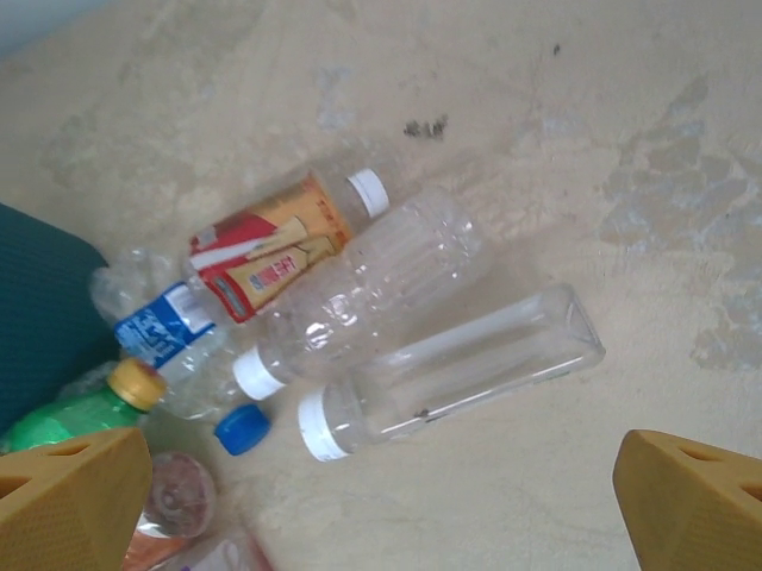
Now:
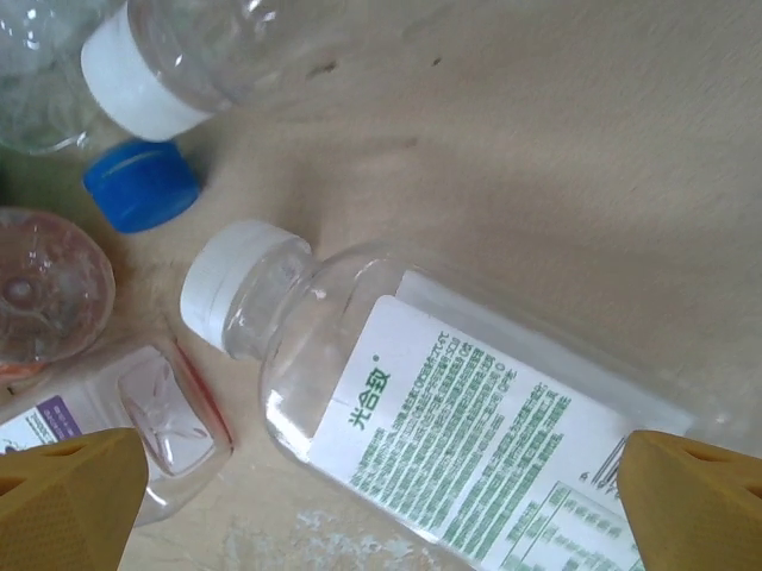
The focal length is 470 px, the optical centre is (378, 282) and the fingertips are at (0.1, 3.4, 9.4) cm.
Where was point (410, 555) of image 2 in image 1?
out of view
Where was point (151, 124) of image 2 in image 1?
[260, 391]
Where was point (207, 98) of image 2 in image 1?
[286, 377]
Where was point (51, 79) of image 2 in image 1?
[203, 381]
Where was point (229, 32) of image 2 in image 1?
[305, 350]
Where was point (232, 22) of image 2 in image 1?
[306, 347]
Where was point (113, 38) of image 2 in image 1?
[250, 357]
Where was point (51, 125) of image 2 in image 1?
[201, 403]
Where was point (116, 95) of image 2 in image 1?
[246, 380]
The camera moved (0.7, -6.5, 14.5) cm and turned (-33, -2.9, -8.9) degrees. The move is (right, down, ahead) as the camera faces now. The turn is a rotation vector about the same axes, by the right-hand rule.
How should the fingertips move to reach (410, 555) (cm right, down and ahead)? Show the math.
Same point in image 1: out of view, so can't triangulate
Depth by eye ~ 18.0 cm
Right of the camera = (x - centre x) * depth / focal length = (410 - 378) * 18.0 / 470 = 1.2 cm
Down from the camera = (y - centre y) * depth / focal length = (555 - 282) * 18.0 / 470 = 10.5 cm
From the fingertips = (right, down, depth) - fingertips = (1.2, 10.5, 18.0) - (0.1, 3.4, 9.4) = (1.1, 7.1, 8.6) cm
Between the fingers? no
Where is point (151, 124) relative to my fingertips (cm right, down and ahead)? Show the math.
Same point in image 1: (260, 391)
Lens distortion: small
With the camera's turn undone = (260, 391) rotated by (33, 2.9, 8.9) degrees = (287, 94)
Shift in x = 287 - 151 = 136 px
Pixels from centre = 287 - 378 = -91 px
Depth = (focal length * move right - pixels from centre * move ahead) / shift = (470 * 0.7 - (-91) * 14.5) / 136 = (329 - (-1319.5)) / 136 = 1648.5 / 136 = 12.1 cm
Right of the camera = (x - centre x) * depth / focal length = (151 - 378) * 12.1 / 470 = -5.8 cm
Down from the camera = (y - centre y) * depth / focal length = (124 - 282) * 12.1 / 470 = -4.1 cm
From the fingertips = (right, down, depth) - fingertips = (-5.8, -4.1, 12.1) - (0.1, 3.4, 9.4) = (-5.9, -7.5, 2.7) cm
Between the fingers? no
